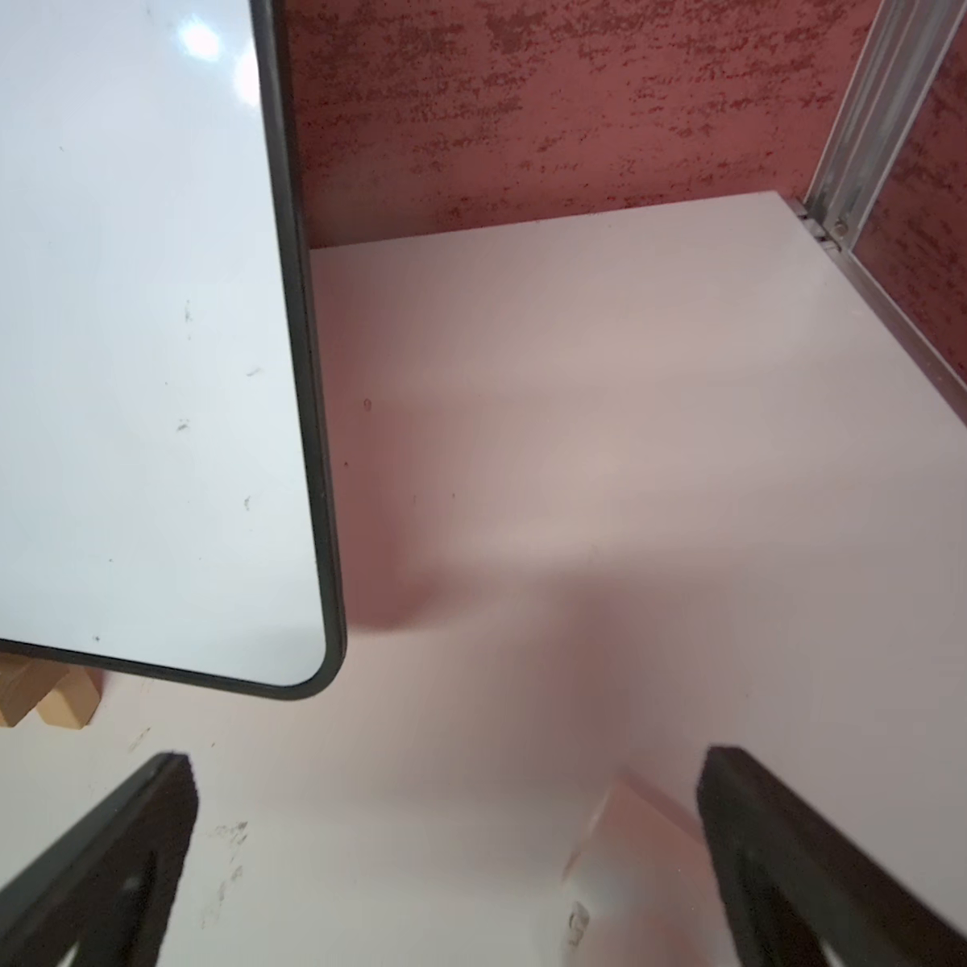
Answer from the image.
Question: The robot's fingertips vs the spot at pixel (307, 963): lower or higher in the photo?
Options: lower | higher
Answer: higher

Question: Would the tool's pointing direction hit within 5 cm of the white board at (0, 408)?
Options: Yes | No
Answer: No

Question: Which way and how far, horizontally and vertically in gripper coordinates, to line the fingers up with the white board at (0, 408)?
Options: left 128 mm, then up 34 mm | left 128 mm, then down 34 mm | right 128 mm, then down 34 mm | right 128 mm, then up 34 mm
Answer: left 128 mm, then up 34 mm

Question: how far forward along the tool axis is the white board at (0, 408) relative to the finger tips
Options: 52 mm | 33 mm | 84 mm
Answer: 84 mm

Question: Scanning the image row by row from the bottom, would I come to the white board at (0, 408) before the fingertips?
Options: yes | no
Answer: no

